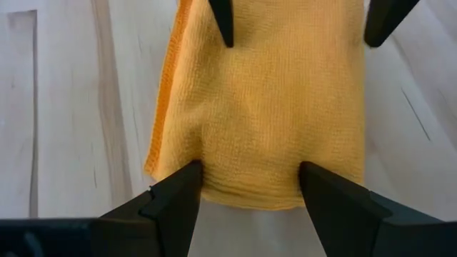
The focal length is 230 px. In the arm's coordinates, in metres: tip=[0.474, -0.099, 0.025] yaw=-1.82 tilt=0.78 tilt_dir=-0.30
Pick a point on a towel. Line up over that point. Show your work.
Towel: at (259, 111)
Spot straight below the gripper: (251, 171)
Gap right in the image ≈ 0.003 m
Gap up in the image ≈ 0.025 m
Image right, in the arm's axes = (cos(yaw), sin(yaw)) = (cos(-1.82), sin(-1.82)) = (-0.247, -0.969)
Image up, in the arm's axes = (-sin(yaw), cos(yaw)) = (0.969, -0.247)
Move = gap right × image right + gap up × image up = 0.003 × (-0.247, -0.969) + 0.025 × (0.969, -0.247) = (0.023, -0.009) m
New position = tip + move = (0.474, -0.099) + (0.023, -0.009) = (0.497, -0.108) m
Distance to move = √(0.023² + (-0.009)²) = 0.025 m
Lined up before the move (within 0.02 m)? 0.025 ≥ 0.02, so no
